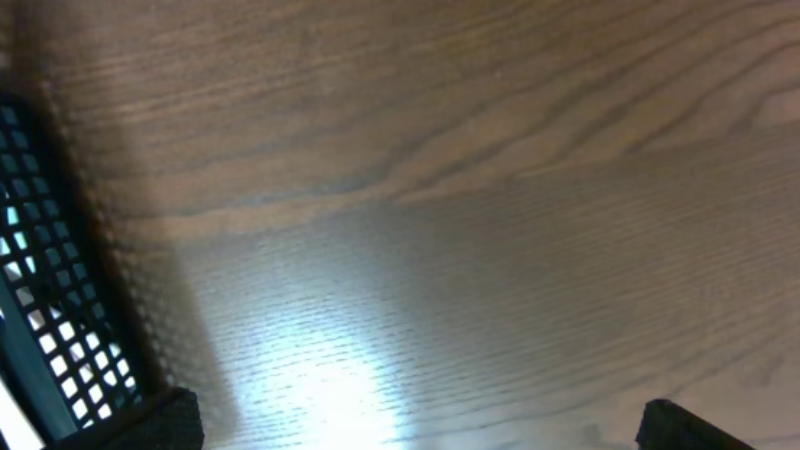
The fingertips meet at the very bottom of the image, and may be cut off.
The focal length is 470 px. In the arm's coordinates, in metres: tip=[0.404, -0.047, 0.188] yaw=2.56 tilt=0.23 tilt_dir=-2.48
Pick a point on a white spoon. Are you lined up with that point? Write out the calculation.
White spoon: at (0, 398)
Spot straight below the gripper: (392, 248)
Gap right in the image: about -0.247 m
Gap up in the image: about -0.093 m
Image right, in the arm's axes = (cos(yaw), sin(yaw)) = (cos(2.56), sin(2.56)) = (-0.836, 0.549)
Image up, in the arm's axes = (-sin(yaw), cos(yaw)) = (-0.549, -0.836)
Move = gap right * image right + gap up * image up = -0.247 * (-0.836, 0.549) + (-0.093) * (-0.549, -0.836) = (0.258, -0.058) m
Goal = tip + move = (0.404, -0.047) + (0.258, -0.058) = (0.662, -0.105) m
Length of the move = sqrt(0.258^2 + (-0.058)^2) = 0.264 m
Lined up (within 0.02 m)? 0.264 >= 0.02, so no
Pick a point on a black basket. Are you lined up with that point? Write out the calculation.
Black basket: at (70, 362)
Spot straight below the gripper: (392, 248)
Gap right in the image: about -0.167 m
Gap up in the image: about -0.049 m
Image right, in the arm's axes = (cos(yaw), sin(yaw)) = (cos(2.56), sin(2.56)) = (-0.836, 0.549)
Image up, in the arm's axes = (-sin(yaw), cos(yaw)) = (-0.549, -0.836)
Move = gap right * image right + gap up * image up = -0.167 * (-0.836, 0.549) + (-0.049) * (-0.549, -0.836) = (0.167, -0.051) m
Goal = tip + move = (0.404, -0.047) + (0.167, -0.051) = (0.571, -0.098) m
Length of the move = sqrt(0.167^2 + (-0.051)^2) = 0.175 m
Lined up (within 0.02 m)? 0.175 >= 0.02, so no
